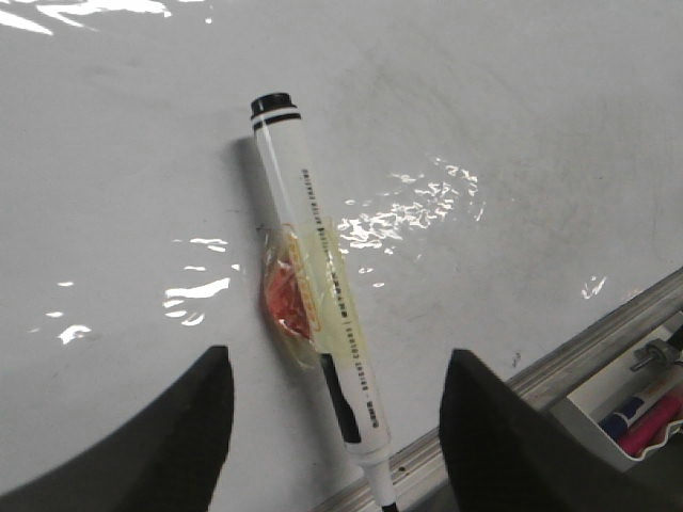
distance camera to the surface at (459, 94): 23.9 centimetres.
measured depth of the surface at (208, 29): 17.8 centimetres.
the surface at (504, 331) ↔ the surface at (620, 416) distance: 27.8 centimetres.
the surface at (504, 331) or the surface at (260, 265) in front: The surface at (260, 265).
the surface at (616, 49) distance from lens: 31.3 centimetres.
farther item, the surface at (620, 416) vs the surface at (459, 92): The surface at (620, 416).
